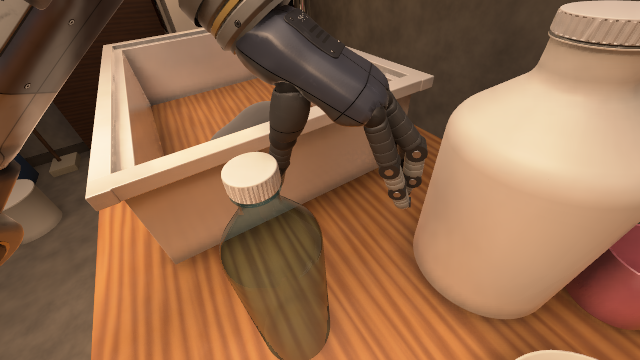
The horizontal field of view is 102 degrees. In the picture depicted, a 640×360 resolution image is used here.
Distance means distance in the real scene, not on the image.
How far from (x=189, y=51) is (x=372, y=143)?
3.323 feet

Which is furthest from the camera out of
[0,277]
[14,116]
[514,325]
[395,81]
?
[0,277]

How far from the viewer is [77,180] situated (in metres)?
2.153

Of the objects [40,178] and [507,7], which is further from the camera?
[40,178]

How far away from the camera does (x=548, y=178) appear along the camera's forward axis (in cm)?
20.8

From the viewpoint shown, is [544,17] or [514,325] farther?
[544,17]

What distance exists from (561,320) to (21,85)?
22.80 inches

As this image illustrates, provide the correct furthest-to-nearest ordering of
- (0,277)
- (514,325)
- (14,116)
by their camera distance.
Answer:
1. (0,277)
2. (514,325)
3. (14,116)

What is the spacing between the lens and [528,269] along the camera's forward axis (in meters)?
0.268

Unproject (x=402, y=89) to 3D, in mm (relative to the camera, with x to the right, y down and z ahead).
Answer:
(147, -162, 465)

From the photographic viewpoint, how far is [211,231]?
17.57 inches

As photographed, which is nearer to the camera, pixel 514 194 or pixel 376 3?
pixel 514 194

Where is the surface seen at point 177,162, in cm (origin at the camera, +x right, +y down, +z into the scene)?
(-18.0, -2.2, 32.9)

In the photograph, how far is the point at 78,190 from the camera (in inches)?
80.89

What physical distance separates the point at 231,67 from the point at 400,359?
1.085 meters

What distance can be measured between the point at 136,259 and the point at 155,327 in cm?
14.3

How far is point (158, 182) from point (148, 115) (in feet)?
1.831

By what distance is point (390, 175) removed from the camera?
0.196 m

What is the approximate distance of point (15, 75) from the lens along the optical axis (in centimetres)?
14.1

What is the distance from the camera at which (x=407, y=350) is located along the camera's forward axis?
330 mm

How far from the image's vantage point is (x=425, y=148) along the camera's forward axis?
7.72 inches

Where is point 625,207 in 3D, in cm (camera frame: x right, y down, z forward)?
(23.5, 2.1, 20.1)

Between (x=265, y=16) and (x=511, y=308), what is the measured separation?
407mm
